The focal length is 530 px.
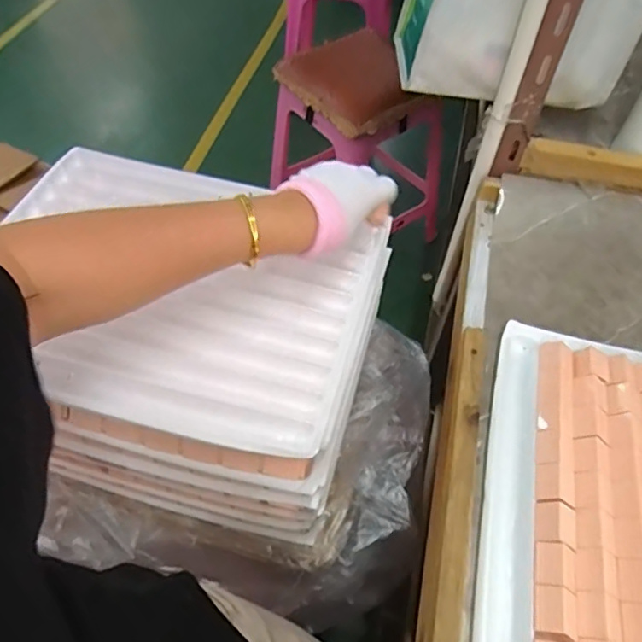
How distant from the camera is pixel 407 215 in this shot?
137.3cm

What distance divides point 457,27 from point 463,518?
1.516 feet

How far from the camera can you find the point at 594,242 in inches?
23.78

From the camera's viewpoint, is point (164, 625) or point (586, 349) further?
point (586, 349)

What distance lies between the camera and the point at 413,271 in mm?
1428

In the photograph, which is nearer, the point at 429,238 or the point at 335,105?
the point at 335,105

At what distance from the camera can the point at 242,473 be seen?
0.479m

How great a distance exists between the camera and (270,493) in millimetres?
508

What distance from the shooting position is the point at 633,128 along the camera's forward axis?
24.59 inches

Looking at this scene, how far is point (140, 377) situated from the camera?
1.522 feet

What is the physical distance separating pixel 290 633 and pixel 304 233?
0.357 metres

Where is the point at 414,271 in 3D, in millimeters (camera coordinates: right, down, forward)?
(250, -131, 1428)

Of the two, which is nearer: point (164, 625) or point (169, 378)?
point (164, 625)

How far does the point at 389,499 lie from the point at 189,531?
0.235m

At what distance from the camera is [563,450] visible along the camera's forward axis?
44.4cm

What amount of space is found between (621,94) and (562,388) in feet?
1.622

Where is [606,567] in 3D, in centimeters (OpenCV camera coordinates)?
(21.5, 18.5, 40.1)

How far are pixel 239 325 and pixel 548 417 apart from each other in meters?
0.288

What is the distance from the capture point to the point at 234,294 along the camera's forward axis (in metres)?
0.518

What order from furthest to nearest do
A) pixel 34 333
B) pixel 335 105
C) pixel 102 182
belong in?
pixel 335 105 > pixel 102 182 > pixel 34 333

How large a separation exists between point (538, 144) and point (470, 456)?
390 millimetres

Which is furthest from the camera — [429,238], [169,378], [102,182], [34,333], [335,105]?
[429,238]

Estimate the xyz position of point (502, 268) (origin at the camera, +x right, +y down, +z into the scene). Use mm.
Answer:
(201, -58, 591)
